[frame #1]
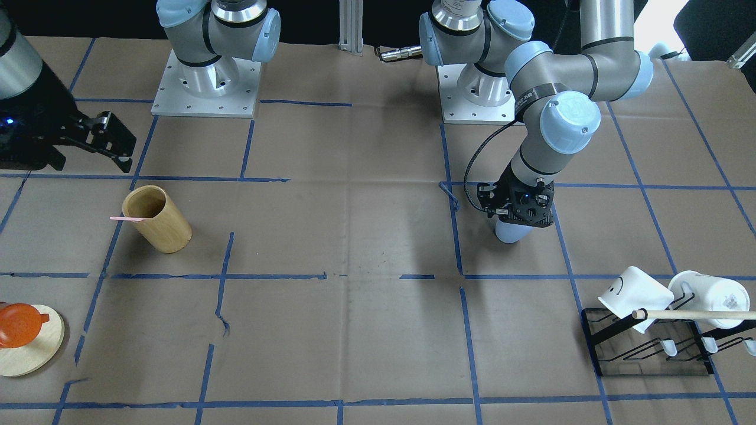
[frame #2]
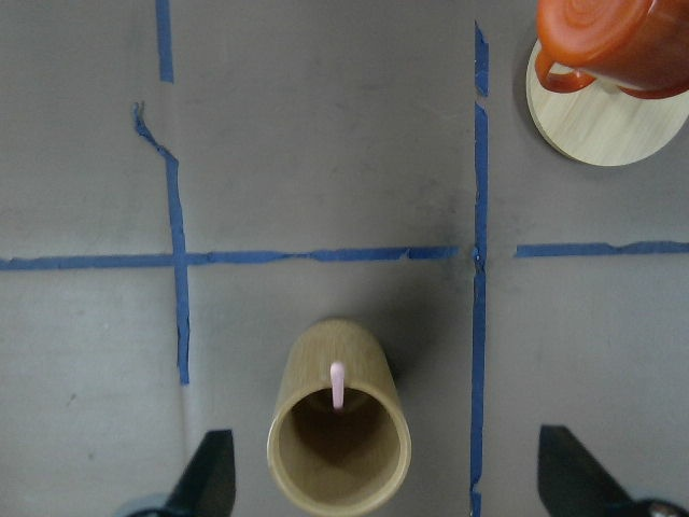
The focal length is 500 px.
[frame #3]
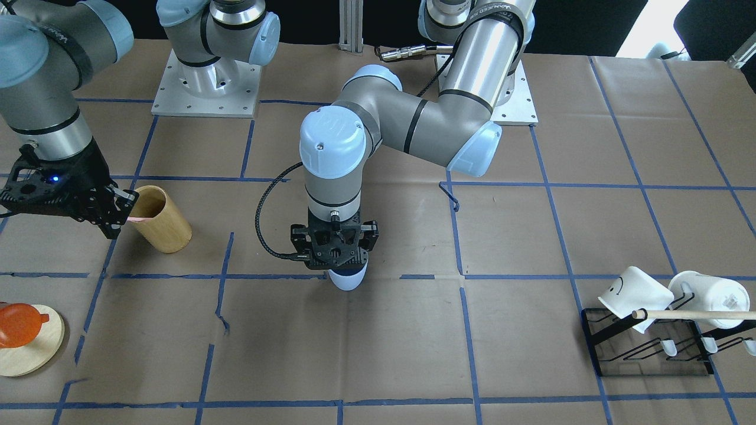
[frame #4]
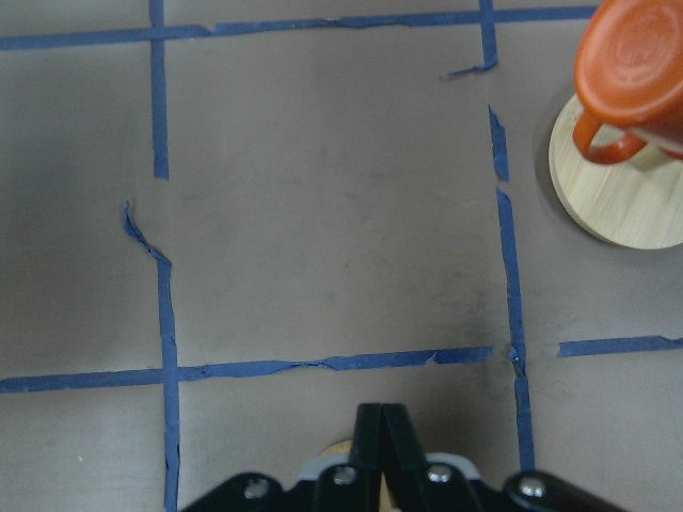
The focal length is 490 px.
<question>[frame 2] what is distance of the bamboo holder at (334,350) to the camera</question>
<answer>321 millimeters</answer>
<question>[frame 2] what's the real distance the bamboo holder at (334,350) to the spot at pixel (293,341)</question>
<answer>87 millimeters</answer>
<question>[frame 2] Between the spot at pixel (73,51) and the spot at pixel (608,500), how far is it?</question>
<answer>421 millimeters</answer>
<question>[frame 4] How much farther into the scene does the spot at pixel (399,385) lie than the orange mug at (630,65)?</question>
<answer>127 millimeters</answer>
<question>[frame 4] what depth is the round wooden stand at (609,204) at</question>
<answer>333 millimeters</answer>
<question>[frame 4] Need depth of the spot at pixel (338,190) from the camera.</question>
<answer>342 millimeters</answer>
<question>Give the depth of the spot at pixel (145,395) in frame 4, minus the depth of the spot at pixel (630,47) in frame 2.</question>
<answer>100 millimeters</answer>
